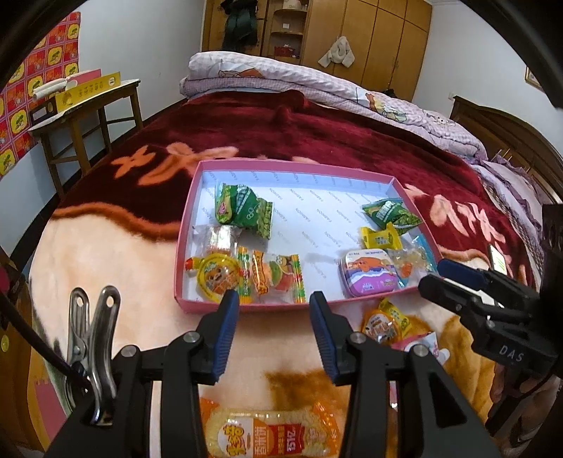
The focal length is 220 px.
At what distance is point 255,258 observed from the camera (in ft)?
0.552

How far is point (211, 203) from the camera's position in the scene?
0.237m

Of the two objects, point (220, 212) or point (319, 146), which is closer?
point (220, 212)

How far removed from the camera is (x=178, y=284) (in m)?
0.148

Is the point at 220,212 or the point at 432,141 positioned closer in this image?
the point at 220,212

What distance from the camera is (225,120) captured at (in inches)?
18.08

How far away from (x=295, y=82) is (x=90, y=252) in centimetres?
100.3

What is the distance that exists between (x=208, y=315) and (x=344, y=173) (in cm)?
25.7

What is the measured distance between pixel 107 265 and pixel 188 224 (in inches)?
4.08

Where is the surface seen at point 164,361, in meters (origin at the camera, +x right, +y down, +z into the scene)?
(-0.038, 0.043, 0.061)

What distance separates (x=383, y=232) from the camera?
0.214 metres

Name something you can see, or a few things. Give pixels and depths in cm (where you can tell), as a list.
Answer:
- wooden side table (84, 116)
- pink tray (192, 197): 20.6 cm
- folded quilt (317, 85): 78.5 cm
- purple tin (368, 271): 18.8 cm
- orange packet (271, 433)

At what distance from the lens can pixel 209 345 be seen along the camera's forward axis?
7.4cm

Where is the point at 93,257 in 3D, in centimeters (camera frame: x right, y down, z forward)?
(-19.9, 1.8, 17.8)

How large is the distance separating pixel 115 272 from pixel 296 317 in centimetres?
18.0

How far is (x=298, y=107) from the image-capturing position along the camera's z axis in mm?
603

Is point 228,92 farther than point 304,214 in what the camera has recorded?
Yes

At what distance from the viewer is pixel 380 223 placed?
9.47 inches
